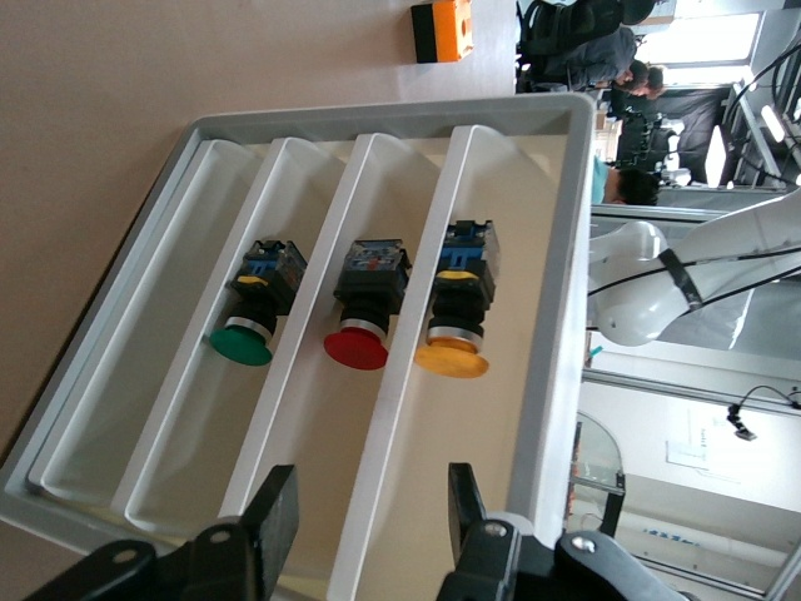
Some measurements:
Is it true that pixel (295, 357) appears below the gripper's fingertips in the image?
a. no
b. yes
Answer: a.
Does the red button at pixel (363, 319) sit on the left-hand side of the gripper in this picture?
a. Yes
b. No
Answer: a.
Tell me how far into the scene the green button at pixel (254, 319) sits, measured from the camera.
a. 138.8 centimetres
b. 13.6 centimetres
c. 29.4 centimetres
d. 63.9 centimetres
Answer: c.
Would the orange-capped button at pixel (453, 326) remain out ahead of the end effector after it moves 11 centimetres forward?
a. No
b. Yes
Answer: a.
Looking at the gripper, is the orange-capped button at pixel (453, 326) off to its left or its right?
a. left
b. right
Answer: b.
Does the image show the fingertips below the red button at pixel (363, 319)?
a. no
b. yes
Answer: b.
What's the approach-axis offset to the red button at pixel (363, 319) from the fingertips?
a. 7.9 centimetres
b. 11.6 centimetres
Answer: b.
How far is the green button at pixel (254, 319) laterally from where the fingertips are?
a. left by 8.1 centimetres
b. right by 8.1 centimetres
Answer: a.
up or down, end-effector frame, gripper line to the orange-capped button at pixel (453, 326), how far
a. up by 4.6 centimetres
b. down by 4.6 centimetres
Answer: a.
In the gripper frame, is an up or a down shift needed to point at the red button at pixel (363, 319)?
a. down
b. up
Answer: b.
